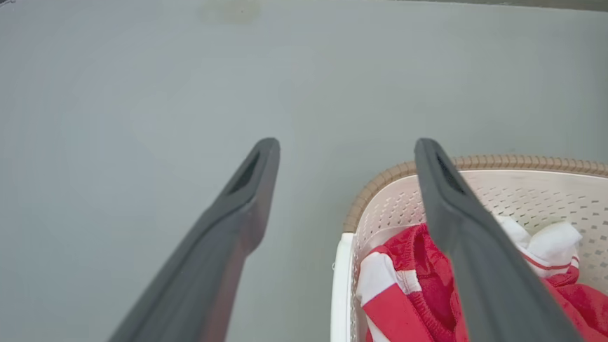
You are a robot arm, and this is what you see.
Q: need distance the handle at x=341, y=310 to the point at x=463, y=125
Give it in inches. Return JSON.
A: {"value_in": 12.2}
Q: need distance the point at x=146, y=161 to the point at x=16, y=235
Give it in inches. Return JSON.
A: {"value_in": 6.1}
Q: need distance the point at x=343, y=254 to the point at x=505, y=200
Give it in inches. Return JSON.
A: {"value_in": 7.4}
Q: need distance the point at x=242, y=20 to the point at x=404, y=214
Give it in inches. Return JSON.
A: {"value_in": 14.4}
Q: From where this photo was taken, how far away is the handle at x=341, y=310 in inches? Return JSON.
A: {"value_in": 8.6}
